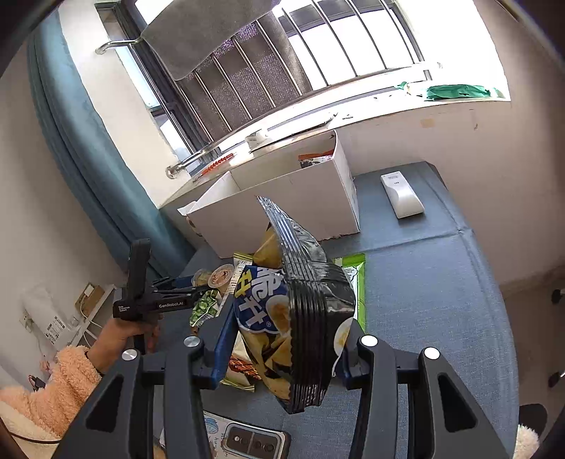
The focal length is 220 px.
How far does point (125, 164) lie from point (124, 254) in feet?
1.15

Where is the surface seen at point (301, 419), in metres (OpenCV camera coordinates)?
(0.020, 0.158, 0.148)

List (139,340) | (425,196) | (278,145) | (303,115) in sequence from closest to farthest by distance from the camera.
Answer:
(139,340) < (425,196) < (278,145) < (303,115)

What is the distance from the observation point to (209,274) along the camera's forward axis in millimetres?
352

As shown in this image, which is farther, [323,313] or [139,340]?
[139,340]

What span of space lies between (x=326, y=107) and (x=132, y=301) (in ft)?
3.34

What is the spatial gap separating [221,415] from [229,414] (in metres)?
0.01

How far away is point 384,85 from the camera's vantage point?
26.86 inches

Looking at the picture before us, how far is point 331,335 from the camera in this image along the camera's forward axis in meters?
0.07

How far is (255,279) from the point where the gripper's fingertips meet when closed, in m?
0.04

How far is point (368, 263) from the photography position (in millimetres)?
257

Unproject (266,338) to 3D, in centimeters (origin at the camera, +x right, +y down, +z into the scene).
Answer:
(-0.5, 4.1, 8.8)

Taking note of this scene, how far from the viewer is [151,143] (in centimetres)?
78.5

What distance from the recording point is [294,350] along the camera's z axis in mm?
72

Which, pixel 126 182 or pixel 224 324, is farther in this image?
pixel 126 182

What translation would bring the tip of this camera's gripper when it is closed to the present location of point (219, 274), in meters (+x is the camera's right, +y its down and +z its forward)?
(-0.089, 0.009, 0.186)

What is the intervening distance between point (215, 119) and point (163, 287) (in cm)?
90.5

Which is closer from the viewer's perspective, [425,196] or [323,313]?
[323,313]

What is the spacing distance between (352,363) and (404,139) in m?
0.47

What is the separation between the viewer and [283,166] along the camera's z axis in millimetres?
478

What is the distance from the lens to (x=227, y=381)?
7.40 inches

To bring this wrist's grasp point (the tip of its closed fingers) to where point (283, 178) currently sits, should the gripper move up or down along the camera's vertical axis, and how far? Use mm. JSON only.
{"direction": "up", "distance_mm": 125}

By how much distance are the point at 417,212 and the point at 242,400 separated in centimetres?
33.0

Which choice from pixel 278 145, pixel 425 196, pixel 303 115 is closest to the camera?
pixel 425 196

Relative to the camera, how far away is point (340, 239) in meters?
0.32

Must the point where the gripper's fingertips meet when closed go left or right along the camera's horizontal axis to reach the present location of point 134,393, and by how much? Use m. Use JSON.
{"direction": "left", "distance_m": 0.048}

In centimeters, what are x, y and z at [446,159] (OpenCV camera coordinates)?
(38.4, -19.3, 35.6)
